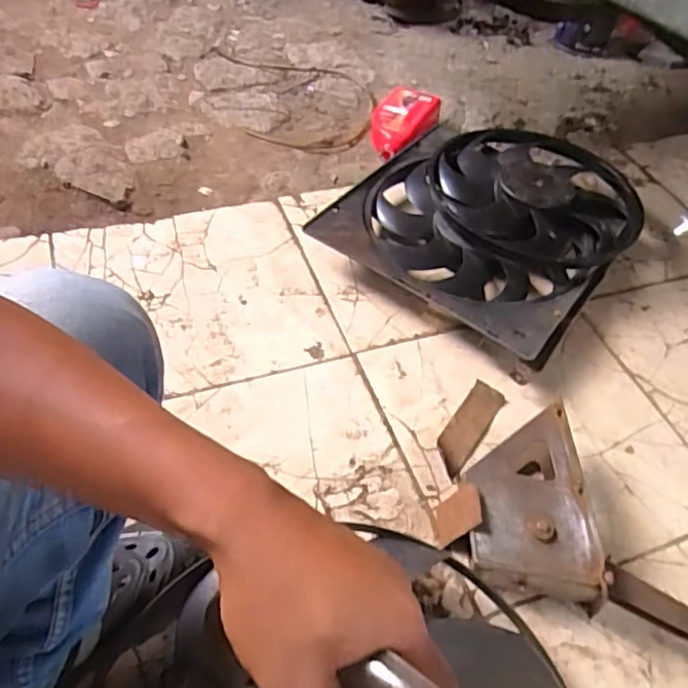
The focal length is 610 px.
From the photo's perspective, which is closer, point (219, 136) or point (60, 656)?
point (60, 656)

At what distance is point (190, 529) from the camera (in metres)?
0.25

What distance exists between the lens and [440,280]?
0.98 meters

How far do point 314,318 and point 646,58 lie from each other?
1180 mm

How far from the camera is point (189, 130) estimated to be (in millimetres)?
1206

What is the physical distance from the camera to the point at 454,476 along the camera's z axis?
80.1 centimetres

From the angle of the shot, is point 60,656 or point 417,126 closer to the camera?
point 60,656

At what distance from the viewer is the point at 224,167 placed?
114.3cm

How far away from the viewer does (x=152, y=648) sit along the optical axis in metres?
0.64

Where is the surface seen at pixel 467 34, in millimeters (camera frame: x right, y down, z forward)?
(326, -816, 1594)

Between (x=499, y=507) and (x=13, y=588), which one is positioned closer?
(x=13, y=588)

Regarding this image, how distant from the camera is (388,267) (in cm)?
96.1

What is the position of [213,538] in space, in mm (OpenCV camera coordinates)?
(-54, 81, 252)

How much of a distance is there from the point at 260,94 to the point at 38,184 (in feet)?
1.69

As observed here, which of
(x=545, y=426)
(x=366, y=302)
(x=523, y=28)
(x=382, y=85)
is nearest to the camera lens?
(x=545, y=426)

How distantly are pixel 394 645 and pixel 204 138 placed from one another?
111.8cm

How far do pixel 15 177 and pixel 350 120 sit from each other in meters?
0.68

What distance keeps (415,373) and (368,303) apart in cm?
15.2

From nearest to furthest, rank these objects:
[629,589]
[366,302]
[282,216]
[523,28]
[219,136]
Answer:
[629,589] → [366,302] → [282,216] → [219,136] → [523,28]

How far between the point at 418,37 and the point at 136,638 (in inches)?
58.55

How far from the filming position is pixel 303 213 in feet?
3.60

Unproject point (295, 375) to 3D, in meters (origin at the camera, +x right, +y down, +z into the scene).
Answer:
(-0.071, 0.045, 0.880)

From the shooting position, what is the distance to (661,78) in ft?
4.63
